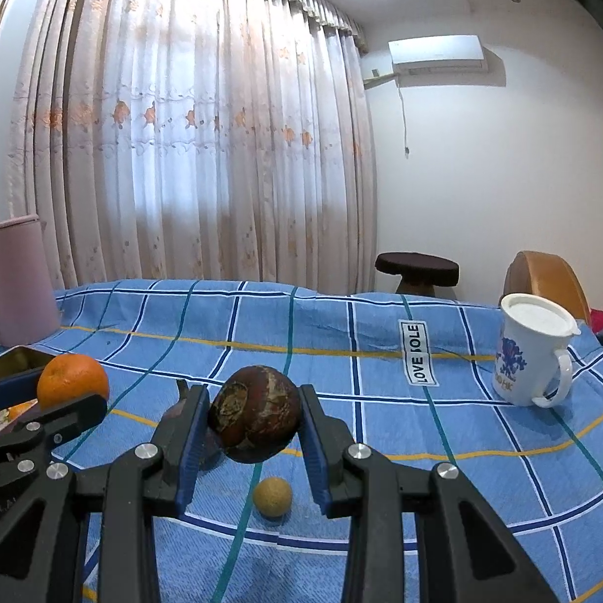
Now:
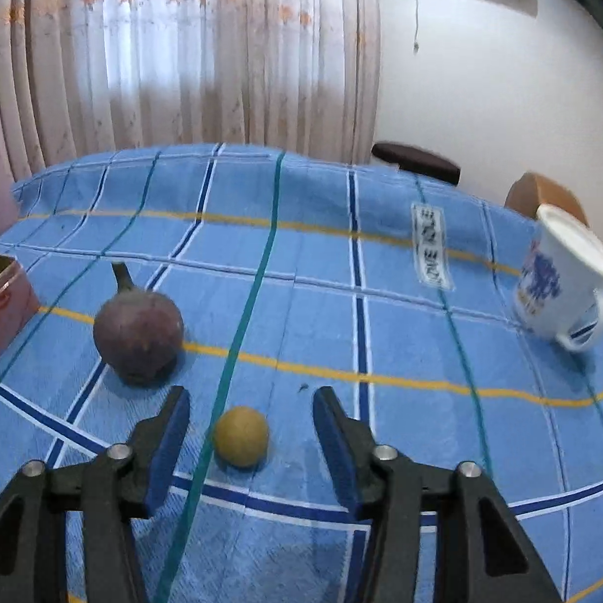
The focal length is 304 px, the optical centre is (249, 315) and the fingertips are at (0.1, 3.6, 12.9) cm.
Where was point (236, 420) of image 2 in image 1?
[268, 485]
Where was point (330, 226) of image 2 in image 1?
[334, 349]
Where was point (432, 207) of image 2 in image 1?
[416, 322]
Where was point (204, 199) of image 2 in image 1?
[232, 330]
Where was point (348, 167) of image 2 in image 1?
[347, 297]
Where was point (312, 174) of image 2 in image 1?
[319, 306]
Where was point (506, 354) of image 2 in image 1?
[483, 425]
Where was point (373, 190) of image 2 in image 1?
[368, 315]
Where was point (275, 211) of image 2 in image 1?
[290, 338]
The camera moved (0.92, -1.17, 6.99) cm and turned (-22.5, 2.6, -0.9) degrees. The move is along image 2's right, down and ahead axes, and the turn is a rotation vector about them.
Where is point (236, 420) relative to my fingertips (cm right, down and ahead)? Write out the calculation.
Match in image 1: (268, 485)
Lens distortion: too large to triangulate
Estimated depth ≈ 12.5 cm
Right of the camera ≈ -0.5 cm
Down from the camera ≈ 4.6 cm
From the fingertips = (right, down, depth) − fingertips = (-0.5, 4.6, 12.5) − (0.1, 3.6, 12.9) = (-0.6, 1.0, -0.4) cm
Would the fingertips close on that exact spot? yes
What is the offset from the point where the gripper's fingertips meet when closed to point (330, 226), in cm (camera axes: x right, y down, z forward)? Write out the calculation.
Match in image 1: (334, 349)
Lens distortion: small
With the camera's turn undone = (334, 349) rotated by (22.5, -2.6, 0.9) degrees = (322, 229)
Disparity in x = 322 − 330 = -8 px, too small to triangulate
Estimated depth ≈ 27.2 cm
Right of the camera ≈ 7.7 cm
Down from the camera ≈ -8.4 cm
From the fingertips = (right, down, depth) − fingertips = (7.7, -8.4, 27.2) − (0.1, 3.6, 12.9) = (7.6, -12.0, 14.3) cm
Would the fingertips close on that exact spot? no
